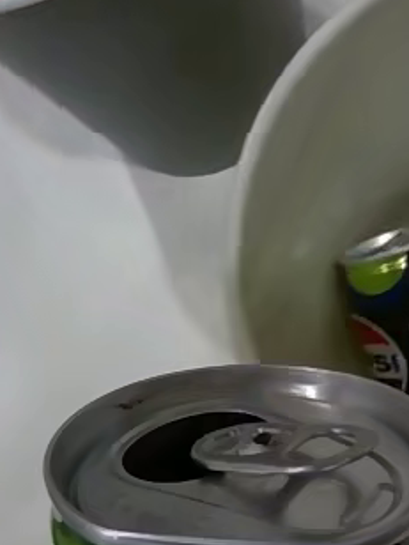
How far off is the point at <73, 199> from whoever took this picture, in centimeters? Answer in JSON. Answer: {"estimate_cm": 51.8}
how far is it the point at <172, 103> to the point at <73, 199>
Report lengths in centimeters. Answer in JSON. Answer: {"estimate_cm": 15.0}
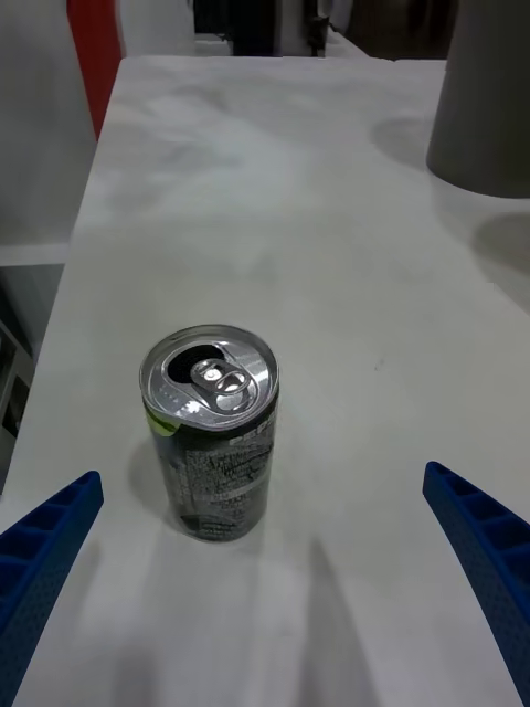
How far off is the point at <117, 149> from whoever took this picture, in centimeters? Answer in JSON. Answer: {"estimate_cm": 54.0}
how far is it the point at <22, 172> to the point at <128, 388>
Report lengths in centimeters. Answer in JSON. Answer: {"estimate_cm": 107.9}
